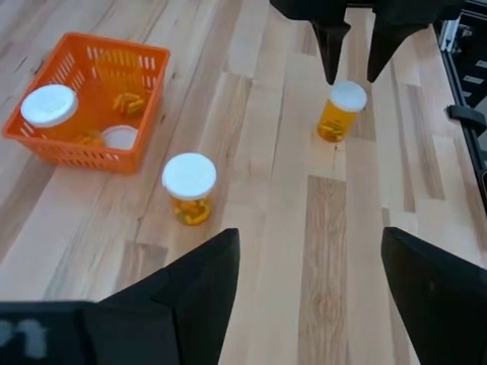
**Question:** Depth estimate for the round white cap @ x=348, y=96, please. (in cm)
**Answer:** 37.7 cm

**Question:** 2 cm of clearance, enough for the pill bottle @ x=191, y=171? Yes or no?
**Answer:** no

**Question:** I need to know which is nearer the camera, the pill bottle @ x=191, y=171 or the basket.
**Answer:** the pill bottle

